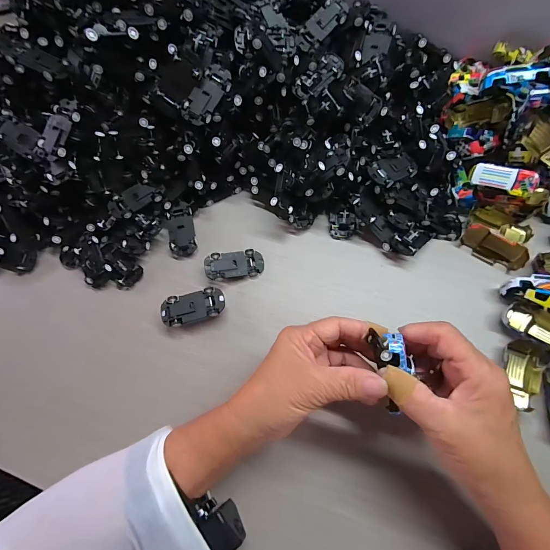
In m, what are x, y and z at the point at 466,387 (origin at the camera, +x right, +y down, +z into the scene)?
(0.129, 0.076, 0.215)

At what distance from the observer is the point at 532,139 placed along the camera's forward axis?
0.342 meters

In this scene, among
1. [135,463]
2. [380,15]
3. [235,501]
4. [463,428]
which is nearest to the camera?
[463,428]

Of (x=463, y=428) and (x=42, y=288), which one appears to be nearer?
(x=463, y=428)

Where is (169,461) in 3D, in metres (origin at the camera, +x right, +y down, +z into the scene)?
(-0.078, 0.139, 0.236)

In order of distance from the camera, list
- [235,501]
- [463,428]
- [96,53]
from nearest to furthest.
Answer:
[463,428], [235,501], [96,53]

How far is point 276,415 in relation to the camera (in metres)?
0.227

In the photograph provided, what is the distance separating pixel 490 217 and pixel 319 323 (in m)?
0.259

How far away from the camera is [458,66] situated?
0.397 m

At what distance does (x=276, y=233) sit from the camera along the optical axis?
0.378 m

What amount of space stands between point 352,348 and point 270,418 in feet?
0.332

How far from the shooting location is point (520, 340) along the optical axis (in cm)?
31.0

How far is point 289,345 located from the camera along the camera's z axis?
0.829ft

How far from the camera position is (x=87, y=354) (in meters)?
0.344

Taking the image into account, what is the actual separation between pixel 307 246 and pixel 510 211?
22.5cm

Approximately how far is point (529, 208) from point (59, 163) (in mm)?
495

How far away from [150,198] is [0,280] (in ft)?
0.671

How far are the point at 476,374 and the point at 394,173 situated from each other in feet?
0.711

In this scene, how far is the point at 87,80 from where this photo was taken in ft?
1.090

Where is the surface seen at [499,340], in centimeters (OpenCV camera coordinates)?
(22.1, 6.4, 31.6)

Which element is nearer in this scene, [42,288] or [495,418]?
[495,418]

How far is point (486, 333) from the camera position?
322 millimetres
